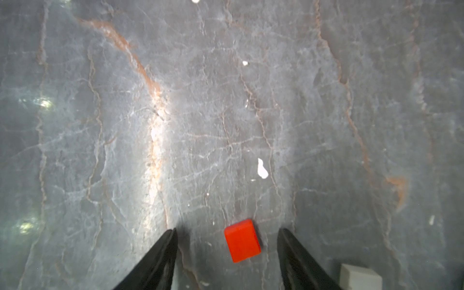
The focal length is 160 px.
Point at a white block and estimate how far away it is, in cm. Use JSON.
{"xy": [361, 276], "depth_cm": 8.8}
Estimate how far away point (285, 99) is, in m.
0.104
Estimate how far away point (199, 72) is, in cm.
10.6
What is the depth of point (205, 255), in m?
0.097
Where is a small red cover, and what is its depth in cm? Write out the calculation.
Location: (242, 241)
Edge pixels: (228, 246), (258, 234)
Size in the image = √((258 - 228)² + (246 - 234)²) = 32 px
True size ≈ 1.8 cm
Distance = focal length × true size / size in the image = 160 × 1.8 / 32 = 9.0 cm
